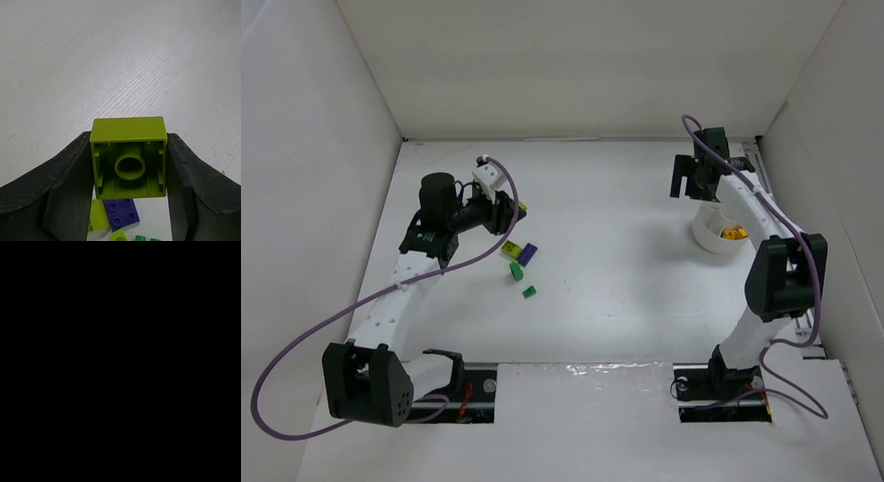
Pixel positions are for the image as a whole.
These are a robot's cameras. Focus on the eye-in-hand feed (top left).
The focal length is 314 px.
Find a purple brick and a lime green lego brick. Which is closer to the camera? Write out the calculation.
Purple brick: at (122, 211), depth ~ 33.4 cm
Lime green lego brick: at (129, 159), depth ~ 14.2 cm
Depths: 14.2 < 33.4
Closer: lime green lego brick
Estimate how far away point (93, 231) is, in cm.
31.5
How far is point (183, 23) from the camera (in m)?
0.445
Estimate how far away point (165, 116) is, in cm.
39.0
